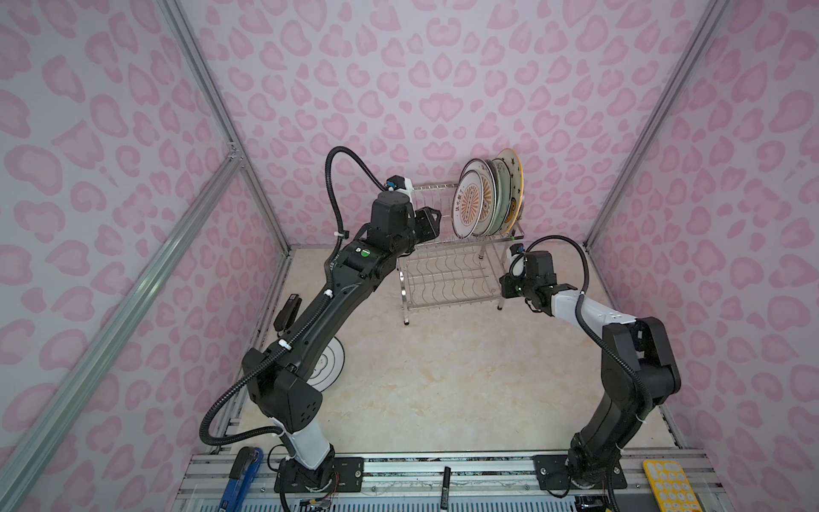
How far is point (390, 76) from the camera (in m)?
0.831
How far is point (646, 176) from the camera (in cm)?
96.4
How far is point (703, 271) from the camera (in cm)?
79.0
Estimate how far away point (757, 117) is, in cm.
65.1
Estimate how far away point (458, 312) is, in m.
1.032
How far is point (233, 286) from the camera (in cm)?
96.8
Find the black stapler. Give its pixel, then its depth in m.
(282, 323), 0.954 m
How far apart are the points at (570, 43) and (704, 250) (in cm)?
60.2
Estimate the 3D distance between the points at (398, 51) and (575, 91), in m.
0.477
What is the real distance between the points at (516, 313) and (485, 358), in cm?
20.3
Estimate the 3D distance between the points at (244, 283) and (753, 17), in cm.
141.0
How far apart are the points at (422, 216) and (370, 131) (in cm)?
44.1
